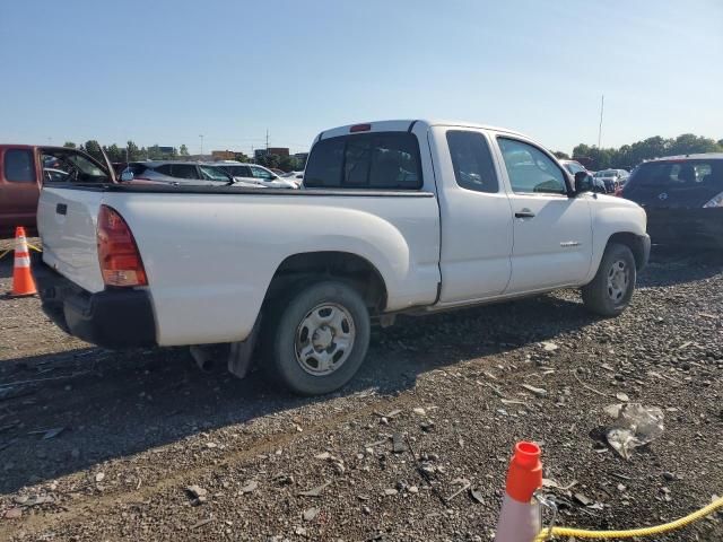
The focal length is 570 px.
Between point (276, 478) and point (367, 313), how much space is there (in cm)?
144

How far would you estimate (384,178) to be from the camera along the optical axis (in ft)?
15.8

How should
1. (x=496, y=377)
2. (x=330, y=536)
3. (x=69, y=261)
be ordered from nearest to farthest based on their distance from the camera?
(x=330, y=536)
(x=69, y=261)
(x=496, y=377)

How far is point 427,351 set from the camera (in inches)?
195

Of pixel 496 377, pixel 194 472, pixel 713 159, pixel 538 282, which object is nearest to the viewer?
pixel 194 472

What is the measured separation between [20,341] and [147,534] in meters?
3.48

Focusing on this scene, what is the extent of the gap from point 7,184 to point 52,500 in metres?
8.16

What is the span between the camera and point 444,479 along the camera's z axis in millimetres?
2994

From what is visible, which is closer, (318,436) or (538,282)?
(318,436)

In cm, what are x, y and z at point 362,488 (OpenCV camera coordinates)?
(0, 110, 290)

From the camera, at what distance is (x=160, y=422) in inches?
140

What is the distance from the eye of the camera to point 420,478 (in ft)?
9.85

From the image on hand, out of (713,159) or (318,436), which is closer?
(318,436)

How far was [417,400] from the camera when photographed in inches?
156

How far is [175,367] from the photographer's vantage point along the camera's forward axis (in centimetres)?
448

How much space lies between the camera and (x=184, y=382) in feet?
13.8

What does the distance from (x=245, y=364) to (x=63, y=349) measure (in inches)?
85.5

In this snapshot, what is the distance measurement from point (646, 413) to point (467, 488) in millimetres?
1577

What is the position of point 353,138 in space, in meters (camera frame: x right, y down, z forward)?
(-0.08, -1.18, 5.10)

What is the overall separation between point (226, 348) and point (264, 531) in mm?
2281

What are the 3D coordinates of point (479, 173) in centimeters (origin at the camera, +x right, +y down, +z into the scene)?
(99, -82, 477)

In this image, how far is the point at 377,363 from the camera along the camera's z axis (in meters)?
4.66

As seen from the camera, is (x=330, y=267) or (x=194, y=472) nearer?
(x=194, y=472)
